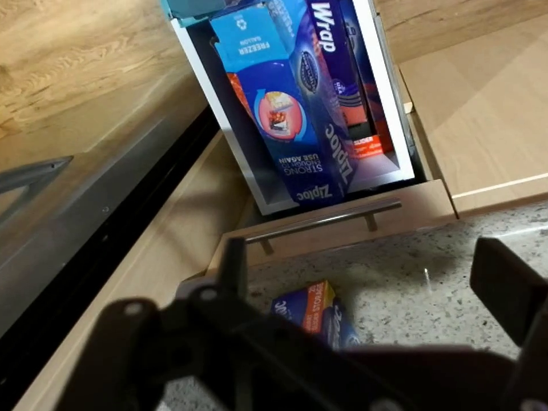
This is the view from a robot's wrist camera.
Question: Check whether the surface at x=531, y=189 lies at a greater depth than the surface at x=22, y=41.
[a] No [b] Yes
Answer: a

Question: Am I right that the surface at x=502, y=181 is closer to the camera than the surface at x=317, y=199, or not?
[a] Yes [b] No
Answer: a

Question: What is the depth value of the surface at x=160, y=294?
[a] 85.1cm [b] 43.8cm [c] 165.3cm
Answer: b

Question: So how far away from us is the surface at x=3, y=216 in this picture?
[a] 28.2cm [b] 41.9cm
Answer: b

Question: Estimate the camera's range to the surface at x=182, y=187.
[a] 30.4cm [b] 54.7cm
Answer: b

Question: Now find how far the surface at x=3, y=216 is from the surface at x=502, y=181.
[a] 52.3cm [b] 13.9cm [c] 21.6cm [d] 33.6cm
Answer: a

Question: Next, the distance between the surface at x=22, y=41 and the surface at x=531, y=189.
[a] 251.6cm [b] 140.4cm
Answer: b

